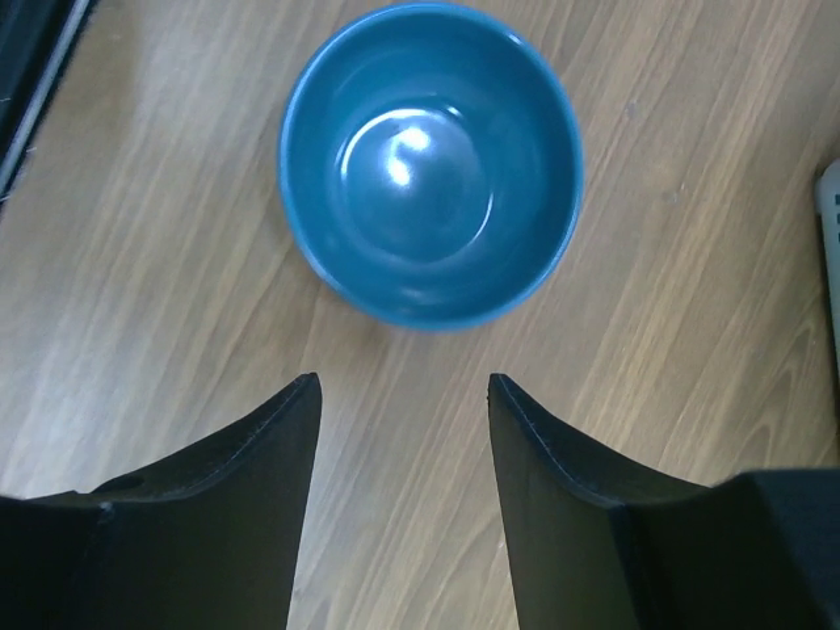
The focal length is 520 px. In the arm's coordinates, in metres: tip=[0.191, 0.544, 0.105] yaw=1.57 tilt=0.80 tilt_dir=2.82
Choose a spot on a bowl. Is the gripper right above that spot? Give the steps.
Bowl: at (429, 151)
Going straight down, the gripper lands at: (351, 340)
Offset right in the picture ≈ 0.034 m
Offset up in the picture ≈ 0.081 m
Picture right, in the arm's axes = (cos(yaw), sin(yaw)) = (cos(1.57), sin(1.57)) = (0.001, 1.000)
Picture up, in the arm's axes = (-sin(yaw), cos(yaw)) = (-1.000, 0.001)
Move = offset right * picture right + offset up * picture up = 0.034 * (0.001, 1.000) + 0.081 * (-1.000, 0.001) = (-0.081, 0.034) m
Goal = tip + move = (0.191, 0.544) + (-0.081, 0.034) = (0.110, 0.578) m
Distance to move = sqrt((-0.081)^2 + 0.034^2) = 0.088 m
Lined up (within 0.02 m)? 0.088 >= 0.02, so no
